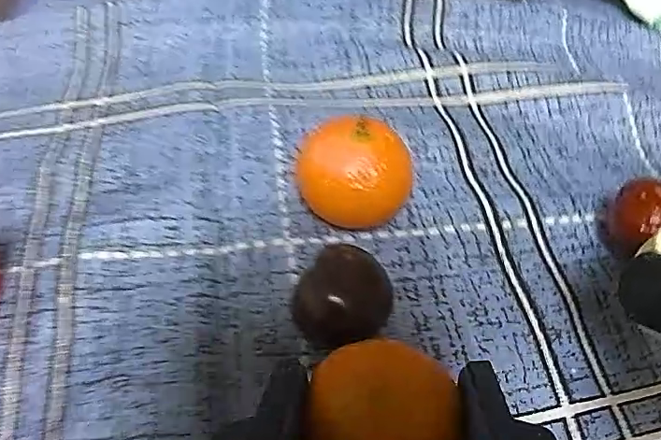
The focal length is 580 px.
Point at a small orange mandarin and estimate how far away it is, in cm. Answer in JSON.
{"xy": [384, 420], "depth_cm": 10.6}
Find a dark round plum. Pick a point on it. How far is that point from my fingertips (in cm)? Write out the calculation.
Where the fingertips would meet: at (377, 374), depth ≈ 13.1 cm
Dark round plum: at (342, 294), depth ≈ 14.7 cm
Forward = object depth - fingertip depth = 14.7 - 13.1 = 1.6 cm
Right of the fingertips ≈ -0.9 cm
Down from the fingertips ≈ -1.7 cm
Distance = √(forward² + right² + down²) = √(1.6² + (-0.9)² + (-1.7)²) = 2.5 cm
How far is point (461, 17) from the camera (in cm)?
27.8
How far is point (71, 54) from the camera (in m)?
0.230
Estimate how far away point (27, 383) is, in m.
0.133
